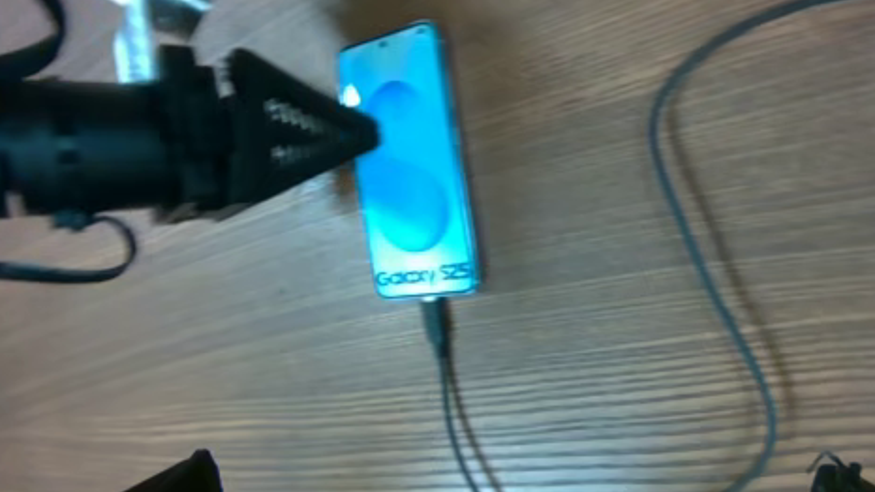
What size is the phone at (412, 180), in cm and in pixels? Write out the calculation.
Physical size ≈ 14.5 cm
Edge pixels: (386, 35), (433, 296)
Size in pixels = sqrt((433 - 386)^2 + (296 - 35)^2) = 265 px
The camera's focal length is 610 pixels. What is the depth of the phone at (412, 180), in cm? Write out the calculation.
Depth = focal length * physical size / size in pixels = 610 * 14.5 / 265 = 33.4 cm
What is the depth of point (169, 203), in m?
0.274
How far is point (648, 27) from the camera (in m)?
0.281
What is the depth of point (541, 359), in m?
0.331
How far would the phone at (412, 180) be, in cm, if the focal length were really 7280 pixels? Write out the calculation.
Depth = focal length * physical size / size in pixels = 7280 * 14.5 / 265 = 398.3 cm
